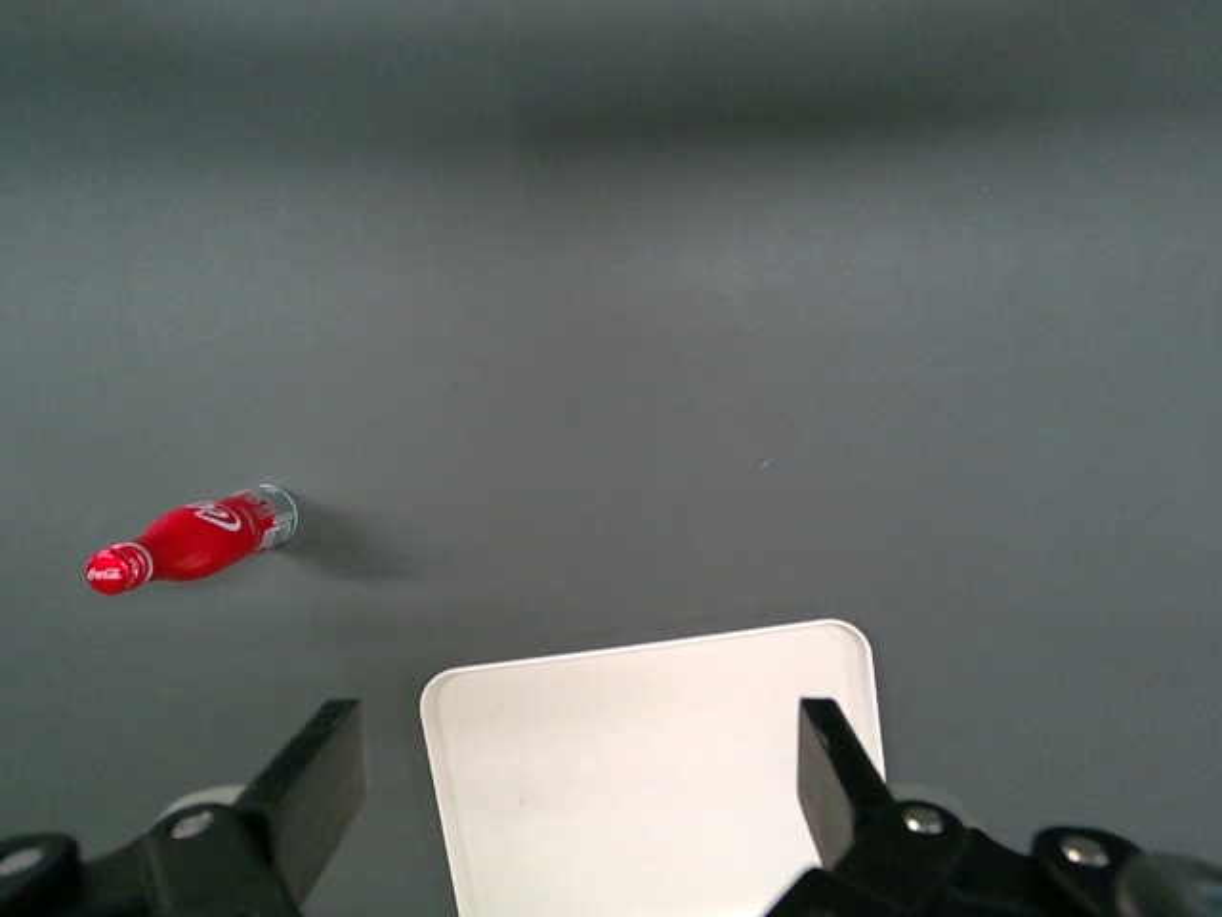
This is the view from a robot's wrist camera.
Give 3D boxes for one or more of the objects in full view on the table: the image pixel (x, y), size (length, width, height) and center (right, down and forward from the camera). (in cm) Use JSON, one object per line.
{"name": "red Coca-Cola bottle", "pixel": [195, 541], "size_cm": [5.5, 4.9, 17.1], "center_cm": [-28.7, 5.4, 52.8]}

